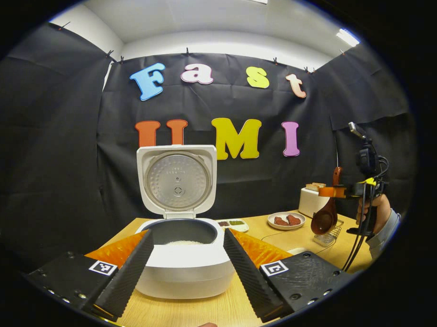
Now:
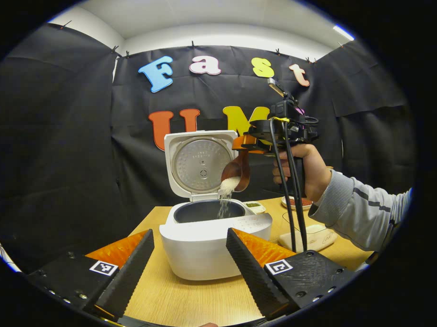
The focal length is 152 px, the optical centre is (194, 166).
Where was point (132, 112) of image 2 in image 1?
[119, 120]
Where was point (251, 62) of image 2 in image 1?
[245, 72]
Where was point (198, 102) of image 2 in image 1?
[187, 113]
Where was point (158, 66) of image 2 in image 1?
[150, 73]
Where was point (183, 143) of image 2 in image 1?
[157, 158]
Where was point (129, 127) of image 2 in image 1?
[115, 135]
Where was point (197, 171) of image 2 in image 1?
[171, 188]
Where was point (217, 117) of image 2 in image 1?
[205, 129]
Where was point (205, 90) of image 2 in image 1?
[195, 100]
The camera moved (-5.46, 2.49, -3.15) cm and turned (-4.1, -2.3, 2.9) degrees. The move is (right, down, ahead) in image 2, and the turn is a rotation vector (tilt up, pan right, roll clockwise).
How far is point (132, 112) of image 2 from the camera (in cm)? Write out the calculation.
Match in image 1: (119, 120)
Lens distortion: too large to triangulate
Depth ~ 83.6 cm
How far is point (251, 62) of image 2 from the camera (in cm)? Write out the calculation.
Match in image 1: (245, 72)
Lens distortion: too large to triangulate
Depth ~ 79.4 cm
